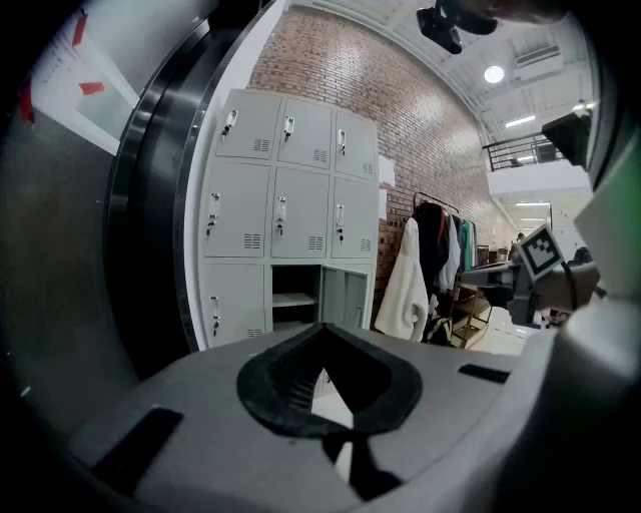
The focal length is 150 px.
> Who's closer to the camera, the spot at (243, 319) or the spot at (431, 185)? Answer in a sentence.
Of the spot at (243, 319) and the spot at (431, 185), the one in front from the camera's view is the spot at (243, 319).
> Who's closer to the camera, the spot at (417, 233) or the spot at (257, 124)? Answer in a sentence.
Of the spot at (417, 233) and the spot at (257, 124), the one in front from the camera's view is the spot at (257, 124).
> Who's closer to the camera, the spot at (197, 200) or the spot at (376, 189)? Answer in a sentence.
Of the spot at (197, 200) and the spot at (376, 189), the one in front from the camera's view is the spot at (197, 200).
